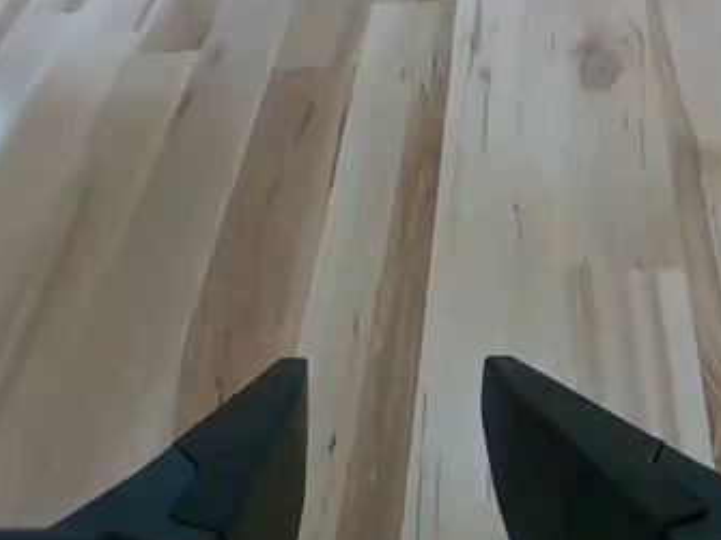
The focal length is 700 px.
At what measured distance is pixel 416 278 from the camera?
0.842ft

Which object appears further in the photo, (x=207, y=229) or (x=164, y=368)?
(x=207, y=229)

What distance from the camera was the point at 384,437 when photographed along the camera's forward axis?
22.3 centimetres

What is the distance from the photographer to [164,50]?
369mm

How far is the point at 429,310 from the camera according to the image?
248mm

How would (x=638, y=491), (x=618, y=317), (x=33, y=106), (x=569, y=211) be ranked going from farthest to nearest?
(x=33, y=106), (x=569, y=211), (x=618, y=317), (x=638, y=491)

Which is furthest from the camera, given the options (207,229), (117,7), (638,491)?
(117,7)

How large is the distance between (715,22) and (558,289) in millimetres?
162

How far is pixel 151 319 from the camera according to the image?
0.27 metres

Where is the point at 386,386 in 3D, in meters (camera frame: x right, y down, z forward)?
(0.008, 0.039, 0.234)

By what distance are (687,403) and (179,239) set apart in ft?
0.64

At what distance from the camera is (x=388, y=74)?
32.7cm

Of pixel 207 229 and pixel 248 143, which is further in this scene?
pixel 248 143

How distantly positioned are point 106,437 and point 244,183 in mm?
120

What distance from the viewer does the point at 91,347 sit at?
10.29 inches

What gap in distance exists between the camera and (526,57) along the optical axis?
1.047ft

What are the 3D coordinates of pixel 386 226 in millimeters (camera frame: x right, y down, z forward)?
(10, -17, 274)

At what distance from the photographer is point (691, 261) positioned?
0.797 ft

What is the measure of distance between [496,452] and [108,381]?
0.19 m

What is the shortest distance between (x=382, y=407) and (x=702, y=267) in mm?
120

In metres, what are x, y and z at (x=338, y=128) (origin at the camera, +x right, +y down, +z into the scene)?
(-0.010, -0.063, 0.312)

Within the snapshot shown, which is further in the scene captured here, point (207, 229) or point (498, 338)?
point (207, 229)

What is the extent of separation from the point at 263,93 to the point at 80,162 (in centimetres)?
9.3
